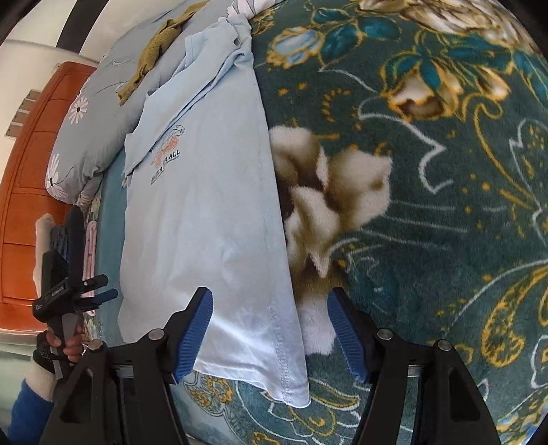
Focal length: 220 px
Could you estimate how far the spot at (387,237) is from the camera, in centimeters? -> 10.9 centimeters
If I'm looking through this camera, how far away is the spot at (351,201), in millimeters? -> 126 millimeters
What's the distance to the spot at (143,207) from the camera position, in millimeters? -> 303 millimeters
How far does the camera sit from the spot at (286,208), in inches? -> 6.0 inches
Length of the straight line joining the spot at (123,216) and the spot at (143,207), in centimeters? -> 13.9 centimeters
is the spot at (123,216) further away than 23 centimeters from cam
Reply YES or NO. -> YES
